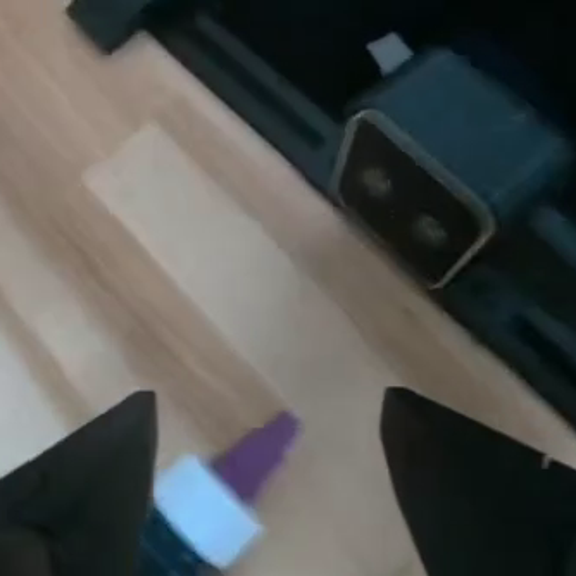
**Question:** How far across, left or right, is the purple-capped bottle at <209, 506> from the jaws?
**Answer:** left: 0.014 m

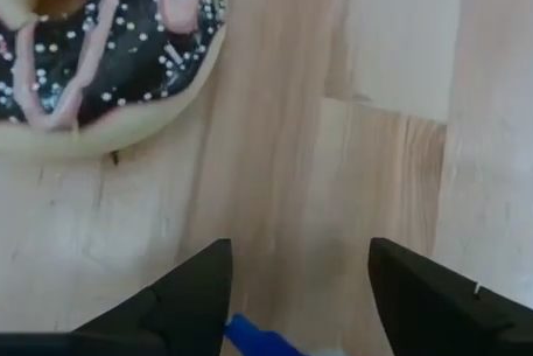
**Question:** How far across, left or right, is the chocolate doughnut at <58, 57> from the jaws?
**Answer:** left: 0.056 m

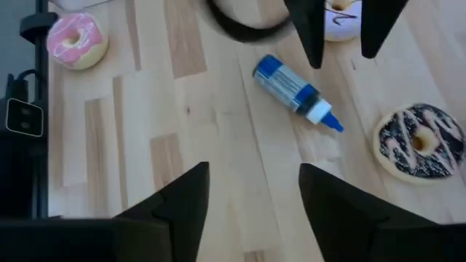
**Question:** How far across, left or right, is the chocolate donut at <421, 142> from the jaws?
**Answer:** right: 0.184 m

